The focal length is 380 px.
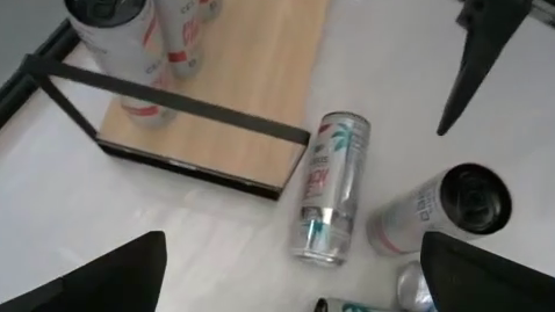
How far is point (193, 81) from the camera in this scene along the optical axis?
40.7 cm

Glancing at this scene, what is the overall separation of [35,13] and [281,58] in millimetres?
1419

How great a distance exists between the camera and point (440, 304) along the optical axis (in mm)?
97

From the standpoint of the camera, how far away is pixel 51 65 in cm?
24.6

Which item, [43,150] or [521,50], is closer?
[43,150]

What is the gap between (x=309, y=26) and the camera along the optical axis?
1.481 feet

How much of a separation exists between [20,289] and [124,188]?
5.66 inches

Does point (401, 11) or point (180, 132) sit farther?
point (401, 11)

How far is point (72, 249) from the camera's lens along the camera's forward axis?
0.38m

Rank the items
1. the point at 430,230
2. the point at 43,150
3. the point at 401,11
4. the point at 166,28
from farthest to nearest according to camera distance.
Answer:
the point at 401,11 → the point at 43,150 → the point at 166,28 → the point at 430,230

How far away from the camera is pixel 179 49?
357mm

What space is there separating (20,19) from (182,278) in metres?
1.49

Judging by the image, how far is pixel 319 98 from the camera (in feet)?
1.55

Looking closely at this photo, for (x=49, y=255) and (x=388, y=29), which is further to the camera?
(x=388, y=29)

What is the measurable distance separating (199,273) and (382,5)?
0.43 meters

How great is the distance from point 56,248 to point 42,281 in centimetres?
3.4

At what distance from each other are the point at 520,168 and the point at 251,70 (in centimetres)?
34.9

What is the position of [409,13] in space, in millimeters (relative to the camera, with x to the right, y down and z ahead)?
(179, -195, 536)

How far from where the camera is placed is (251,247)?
39.9 cm

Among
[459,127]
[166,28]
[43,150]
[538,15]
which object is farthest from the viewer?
[459,127]

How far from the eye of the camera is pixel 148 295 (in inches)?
3.52

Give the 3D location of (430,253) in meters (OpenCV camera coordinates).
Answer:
(0.041, 0.027, 0.103)

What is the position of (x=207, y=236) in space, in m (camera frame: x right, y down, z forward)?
(-0.076, 0.087, 0.398)
